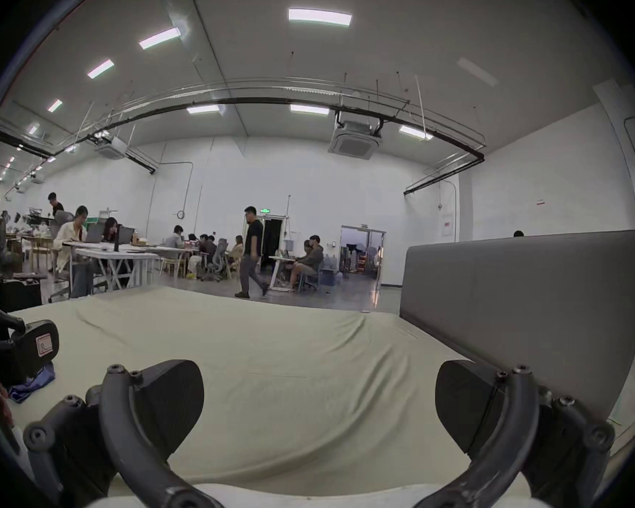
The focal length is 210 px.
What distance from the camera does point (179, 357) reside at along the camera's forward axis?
494mm

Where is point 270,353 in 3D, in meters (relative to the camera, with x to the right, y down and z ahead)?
(-0.164, 0.349, 0.658)

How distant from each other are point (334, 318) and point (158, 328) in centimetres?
94.2

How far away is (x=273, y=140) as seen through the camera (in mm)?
7212

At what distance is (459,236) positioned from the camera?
253.39 inches

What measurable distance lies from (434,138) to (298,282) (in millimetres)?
6470

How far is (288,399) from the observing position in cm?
42.2

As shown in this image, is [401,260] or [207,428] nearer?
[207,428]

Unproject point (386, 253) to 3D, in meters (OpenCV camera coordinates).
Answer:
(2.634, -0.045, 7.562)

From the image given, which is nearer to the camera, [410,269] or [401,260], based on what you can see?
[410,269]

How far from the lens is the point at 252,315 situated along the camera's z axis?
1067 mm

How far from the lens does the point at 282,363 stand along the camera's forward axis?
60.1 cm

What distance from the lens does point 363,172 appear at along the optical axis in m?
7.47

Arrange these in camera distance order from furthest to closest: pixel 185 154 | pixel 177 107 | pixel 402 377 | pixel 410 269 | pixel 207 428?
pixel 185 154, pixel 177 107, pixel 410 269, pixel 402 377, pixel 207 428

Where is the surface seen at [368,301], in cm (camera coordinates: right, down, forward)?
(117.3, 109.6, 457.8)

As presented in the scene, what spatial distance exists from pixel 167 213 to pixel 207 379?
8.75m

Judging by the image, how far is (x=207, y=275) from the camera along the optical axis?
453.8cm

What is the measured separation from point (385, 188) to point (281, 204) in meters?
3.99

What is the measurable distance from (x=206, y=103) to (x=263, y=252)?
510.5cm

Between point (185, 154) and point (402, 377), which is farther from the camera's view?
point (185, 154)

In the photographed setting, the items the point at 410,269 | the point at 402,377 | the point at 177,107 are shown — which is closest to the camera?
the point at 402,377

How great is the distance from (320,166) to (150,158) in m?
7.63

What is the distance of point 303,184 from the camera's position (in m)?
7.30
